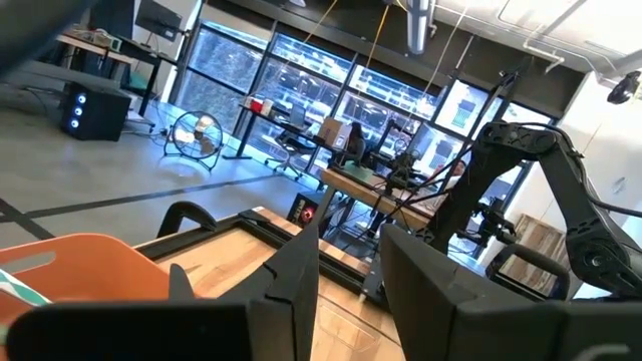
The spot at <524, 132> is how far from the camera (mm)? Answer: 499 mm from the camera.
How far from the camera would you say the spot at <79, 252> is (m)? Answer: The spot at <79, 252> sits about 0.348 m away.
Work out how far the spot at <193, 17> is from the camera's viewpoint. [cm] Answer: 471.8 cm or so.
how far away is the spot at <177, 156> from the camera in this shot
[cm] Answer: Estimated at 373.6 cm.
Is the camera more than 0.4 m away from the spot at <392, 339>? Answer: Yes
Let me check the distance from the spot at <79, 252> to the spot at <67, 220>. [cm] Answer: I'd say 197.4 cm.
